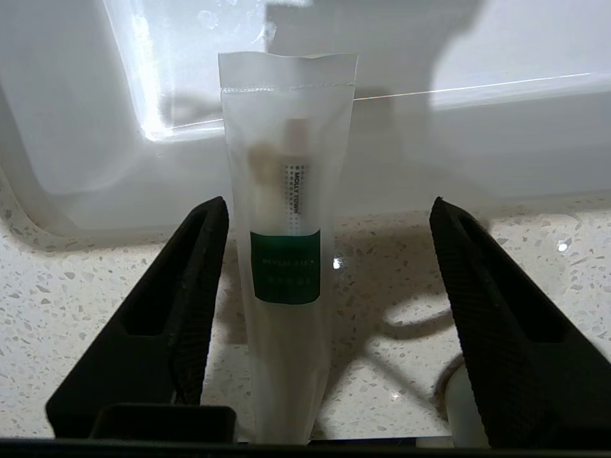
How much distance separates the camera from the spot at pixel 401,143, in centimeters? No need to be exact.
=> 22
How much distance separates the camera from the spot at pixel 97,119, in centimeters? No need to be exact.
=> 21
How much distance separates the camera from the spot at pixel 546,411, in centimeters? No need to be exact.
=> 7
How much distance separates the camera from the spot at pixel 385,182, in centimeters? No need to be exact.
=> 19
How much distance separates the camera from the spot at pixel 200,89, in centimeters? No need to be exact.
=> 25
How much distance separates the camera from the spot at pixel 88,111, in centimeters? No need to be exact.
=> 21
